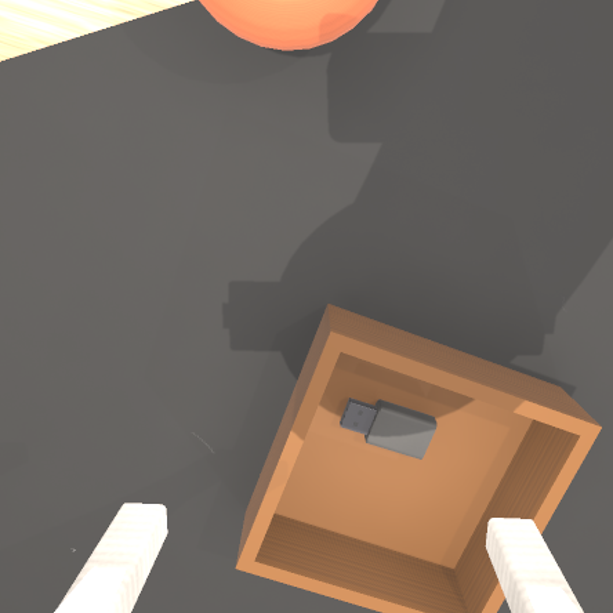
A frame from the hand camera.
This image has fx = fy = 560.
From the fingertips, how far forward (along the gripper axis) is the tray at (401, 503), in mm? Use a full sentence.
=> Along where the gripper points, the separation between its tips and the tray at (401, 503) is 120 millimeters.
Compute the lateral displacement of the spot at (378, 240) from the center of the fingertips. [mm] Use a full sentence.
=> To line the gripper up with the spot at (378, 240), it needs to move 18 millimeters to the right.
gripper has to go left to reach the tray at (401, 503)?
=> No
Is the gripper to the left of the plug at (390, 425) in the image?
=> Yes
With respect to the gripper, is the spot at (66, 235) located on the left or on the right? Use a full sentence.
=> The lateral correction needed for the spot at (66, 235) is to the left.
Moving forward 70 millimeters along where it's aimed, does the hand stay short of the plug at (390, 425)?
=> Yes
